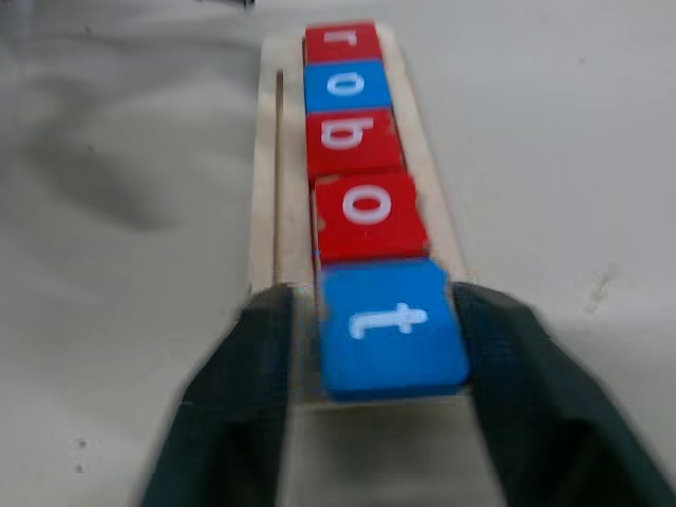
**Is the surface at (133,362) or is the surface at (506,229) the farther one from the camera?**
surface at (506,229)

**How far is the surface at (336,334) from me, looking through this camera (inches)? Digits only.**
3.8

**Taking depth into account, what's the distance between the surface at (327,377) and the surface at (162,182) (inches)? Digits only.**
4.0

**How far is the surface at (336,334) to the surface at (383,379) (inches)? Digits only.**
0.6

**In terms of distance from the camera, does the surface at (162,182) exceed the surface at (383,379)? True or false?**
True.

**Please identify which of the surface at (624,244) and the surface at (327,377) is nearest the camera.**
surface at (327,377)

